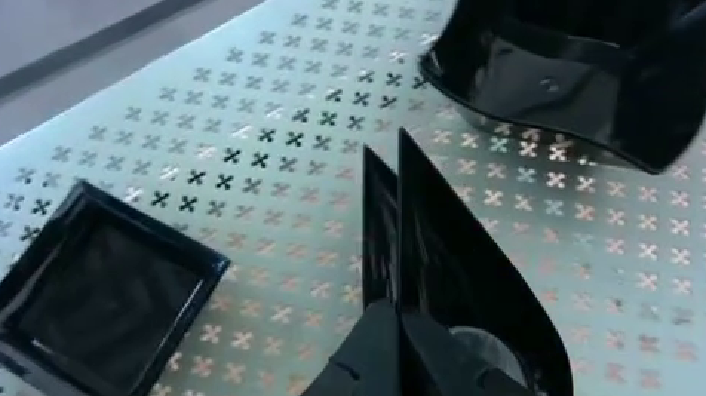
Do you know how wide the square mini plate is? A rough figure will do. 62 millimeters
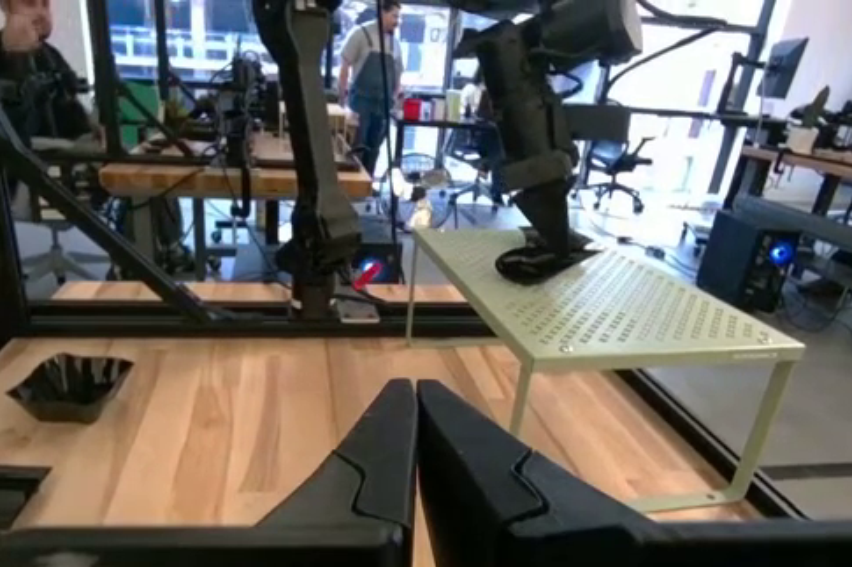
Do you know how wide the small black plate at (69, 387) is? A rough figure will do. 88 millimeters
